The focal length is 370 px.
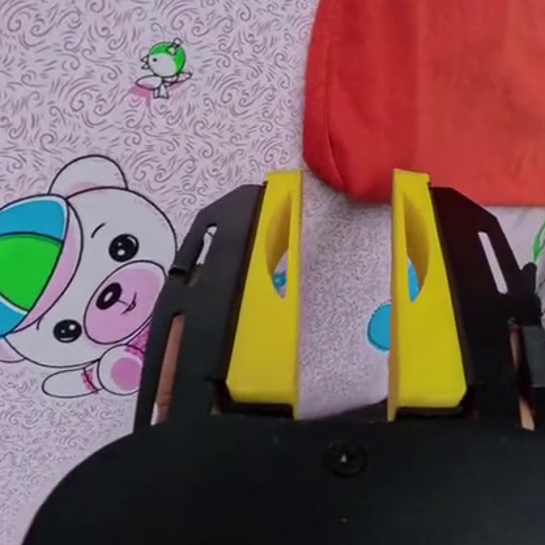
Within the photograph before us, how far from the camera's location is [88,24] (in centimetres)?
10.1

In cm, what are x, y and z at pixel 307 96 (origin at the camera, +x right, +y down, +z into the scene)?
(1.5, -8.1, 15.7)

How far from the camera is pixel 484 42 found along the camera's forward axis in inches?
7.50

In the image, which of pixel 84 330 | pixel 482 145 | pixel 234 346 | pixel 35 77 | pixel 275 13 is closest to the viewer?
pixel 234 346

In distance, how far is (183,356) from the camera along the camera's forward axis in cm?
7.8

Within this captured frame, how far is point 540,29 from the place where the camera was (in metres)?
0.23

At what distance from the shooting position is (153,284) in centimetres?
16.9

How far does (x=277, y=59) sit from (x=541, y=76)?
29.6 centimetres

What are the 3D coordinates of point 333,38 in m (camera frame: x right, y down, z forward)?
(0.026, -0.107, 0.145)

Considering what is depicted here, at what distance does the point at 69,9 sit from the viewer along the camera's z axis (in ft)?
0.31

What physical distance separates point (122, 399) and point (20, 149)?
13.5 cm

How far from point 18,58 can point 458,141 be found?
0.838 ft

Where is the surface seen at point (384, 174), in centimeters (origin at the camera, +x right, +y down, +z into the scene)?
(6.4, -5.5, 19.8)

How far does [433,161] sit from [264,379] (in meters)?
0.20

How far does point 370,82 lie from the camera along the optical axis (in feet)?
0.54

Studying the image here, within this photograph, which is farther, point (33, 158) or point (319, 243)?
point (319, 243)

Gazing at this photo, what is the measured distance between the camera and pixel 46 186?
12.4 cm

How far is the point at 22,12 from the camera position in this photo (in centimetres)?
8.8

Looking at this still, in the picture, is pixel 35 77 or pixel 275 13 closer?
pixel 35 77

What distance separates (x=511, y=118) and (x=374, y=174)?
174mm

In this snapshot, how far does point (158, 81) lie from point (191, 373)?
0.11 metres

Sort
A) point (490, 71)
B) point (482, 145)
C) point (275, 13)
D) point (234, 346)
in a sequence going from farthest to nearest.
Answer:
point (482, 145), point (490, 71), point (275, 13), point (234, 346)

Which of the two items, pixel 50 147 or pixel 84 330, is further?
pixel 84 330
